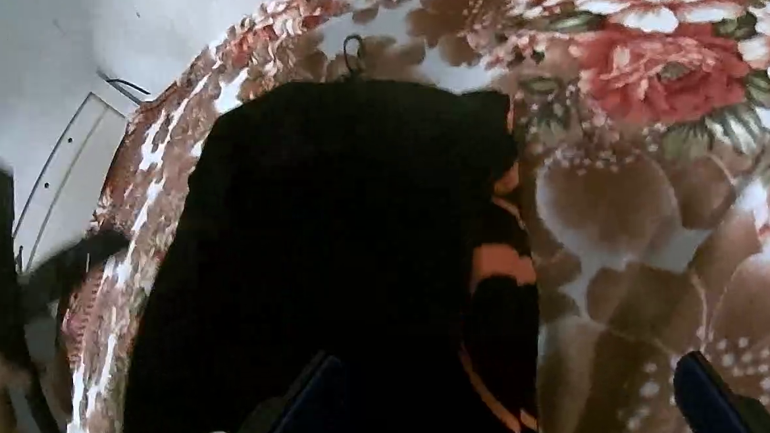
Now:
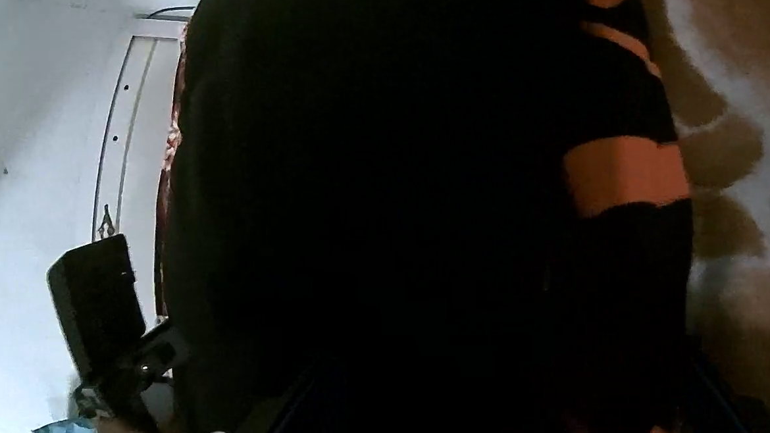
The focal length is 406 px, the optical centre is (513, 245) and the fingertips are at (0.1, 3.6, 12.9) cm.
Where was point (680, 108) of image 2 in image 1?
[535, 248]
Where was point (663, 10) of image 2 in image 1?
[533, 196]
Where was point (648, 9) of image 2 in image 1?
[525, 195]
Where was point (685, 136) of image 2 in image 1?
[538, 264]
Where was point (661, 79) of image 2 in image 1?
[526, 231]
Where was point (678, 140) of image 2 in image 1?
[534, 264]
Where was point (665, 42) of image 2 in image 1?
[531, 212]
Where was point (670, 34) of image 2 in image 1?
[535, 209]
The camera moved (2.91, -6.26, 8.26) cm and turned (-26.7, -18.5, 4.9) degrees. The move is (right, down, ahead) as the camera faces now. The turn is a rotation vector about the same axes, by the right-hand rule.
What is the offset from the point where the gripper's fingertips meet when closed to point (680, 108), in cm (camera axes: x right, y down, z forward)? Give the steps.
In image 1: (535, 248)
Lens distortion: too large to triangulate
Depth ≈ 11.1 cm
Right of the camera ≈ 5.1 cm
Down from the camera ≈ -4.2 cm
From the fingertips = (right, down, depth) - fingertips = (5.1, -4.2, 11.1) - (0.1, 3.6, 12.9) = (5.0, -7.8, -1.8) cm
Between the fingers? no
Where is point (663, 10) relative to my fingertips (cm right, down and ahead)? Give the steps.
In image 1: (533, 196)
Lens distortion: too large to triangulate
Depth ≈ 11.2 cm
Right of the camera ≈ 5.0 cm
Down from the camera ≈ -7.8 cm
From the fingertips = (right, down, depth) - fingertips = (5.0, -7.8, 11.2) - (0.1, 3.6, 12.9) = (4.9, -11.4, -1.7) cm
Between the fingers? no
